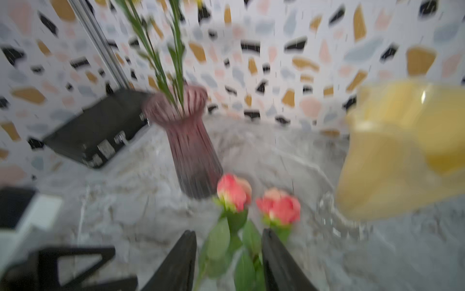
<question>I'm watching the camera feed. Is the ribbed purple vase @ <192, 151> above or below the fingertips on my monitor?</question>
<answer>above</answer>
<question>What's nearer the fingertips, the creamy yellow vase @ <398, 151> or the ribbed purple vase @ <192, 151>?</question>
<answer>creamy yellow vase</answer>
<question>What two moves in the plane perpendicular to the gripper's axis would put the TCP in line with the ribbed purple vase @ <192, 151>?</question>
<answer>left by 65 mm and down by 48 mm</answer>
